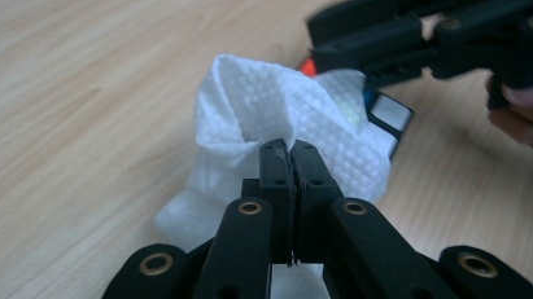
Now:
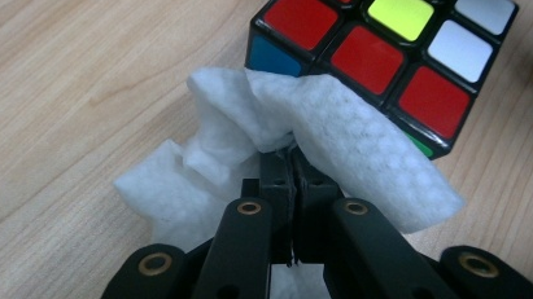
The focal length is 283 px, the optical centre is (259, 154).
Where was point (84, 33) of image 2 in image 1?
[128, 117]
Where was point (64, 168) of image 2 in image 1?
[109, 216]
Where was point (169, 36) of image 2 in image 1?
[188, 120]
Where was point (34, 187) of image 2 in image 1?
[87, 229]
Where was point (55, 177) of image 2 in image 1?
[102, 222]
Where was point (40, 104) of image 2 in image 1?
[95, 168]
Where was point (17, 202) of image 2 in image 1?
[74, 241]
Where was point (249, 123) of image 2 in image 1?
moved
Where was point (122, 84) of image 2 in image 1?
[154, 154]
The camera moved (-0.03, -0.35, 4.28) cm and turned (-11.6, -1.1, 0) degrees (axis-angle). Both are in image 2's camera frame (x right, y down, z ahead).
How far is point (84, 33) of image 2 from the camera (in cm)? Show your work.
Match in image 1: (128, 117)
Lens distortion: small
Corrected for the turn = (128, 117) rotated by (11.6, 1.1, 0) degrees = (128, 57)
Parallax in x = 128 - 84 = 44 px
Pixels from centre = 128 - 259 = -131 px
Depth = (focal length * move right - pixels from centre * move ahead) / parallax = (283 * (-0.03) - (-131) * 4.28) / 44 = (-8.49 - (-560.68)) / 44 = 552.19 / 44 = 12.5 cm
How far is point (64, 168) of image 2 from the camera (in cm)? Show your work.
Match in image 1: (109, 216)
Lens distortion: small
Corrected for the turn = (109, 216) rotated by (11.6, 1.1, 0) degrees = (119, 157)
Parallax in x = 119 - 64 = 55 px
Pixels from centre = 119 - 259 = -140 px
Depth = (focal length * move right - pixels from centre * move ahead) / parallax = (283 * (-0.03) - (-140) * 4.28) / 55 = (-8.49 - (-599.2)) / 55 = 590.71 / 55 = 10.7 cm
